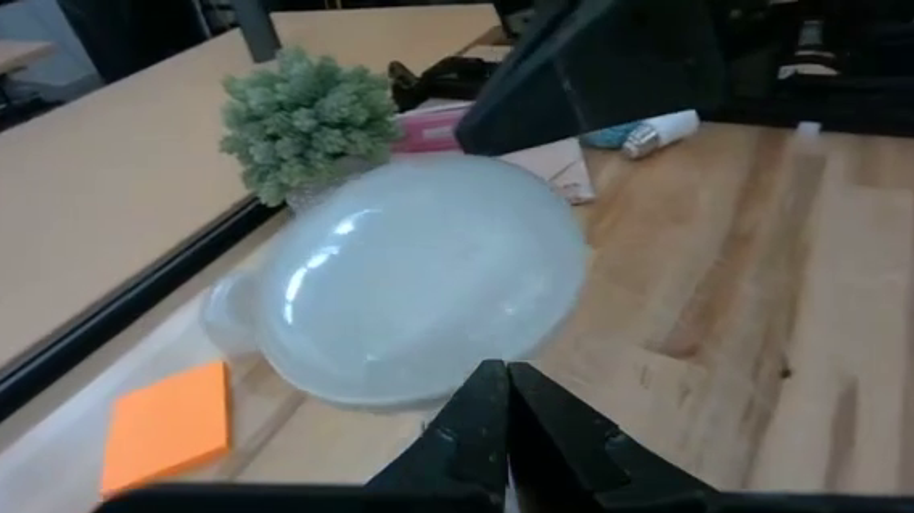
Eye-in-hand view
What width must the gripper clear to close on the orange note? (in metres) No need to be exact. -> From the image, the width of the orange note is estimated at 0.08 m.
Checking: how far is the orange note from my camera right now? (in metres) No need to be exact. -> Judging by eye, the orange note is 0.33 m from the camera.
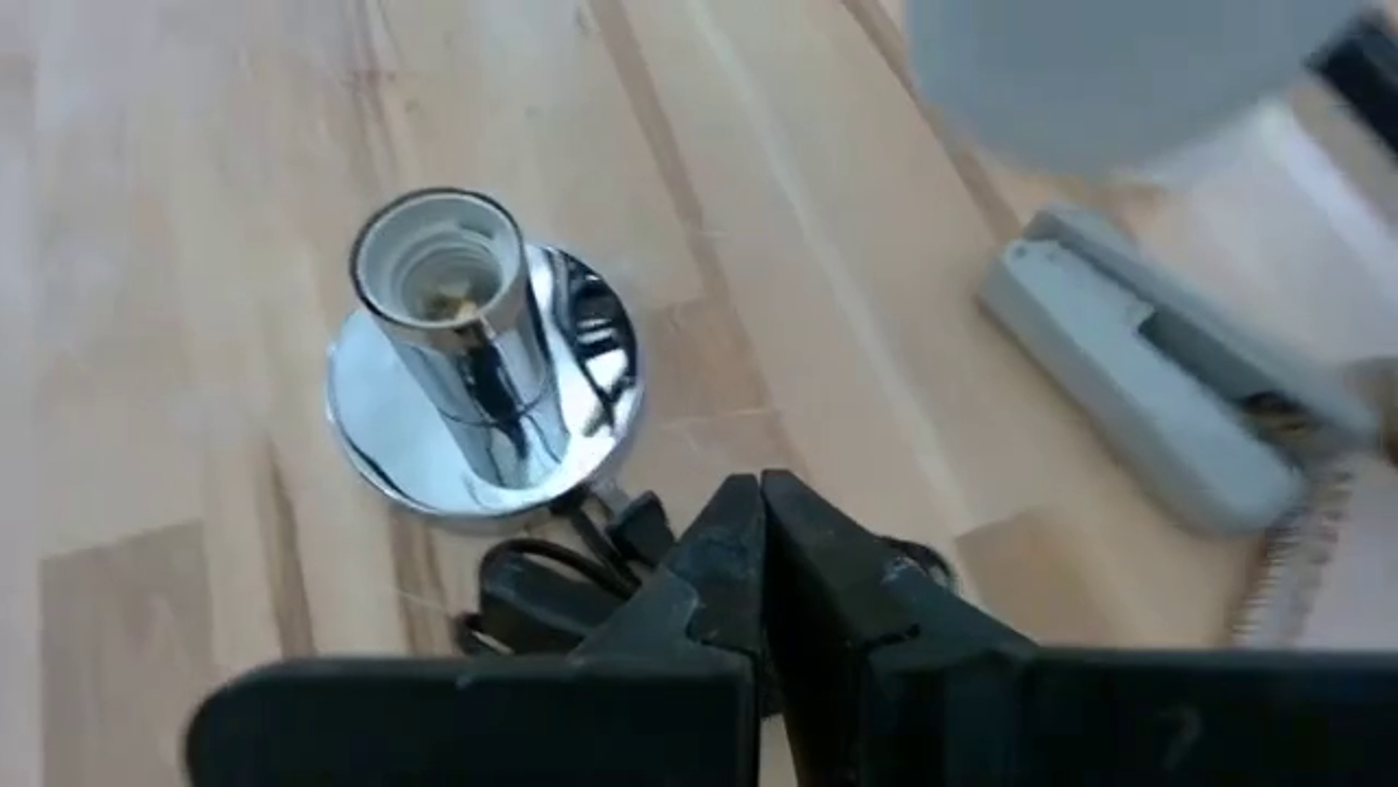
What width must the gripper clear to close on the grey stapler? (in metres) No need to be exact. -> From the image, the width of the grey stapler is estimated at 0.05 m.
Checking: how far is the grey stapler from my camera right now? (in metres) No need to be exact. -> Judging by eye, the grey stapler is 0.23 m from the camera.
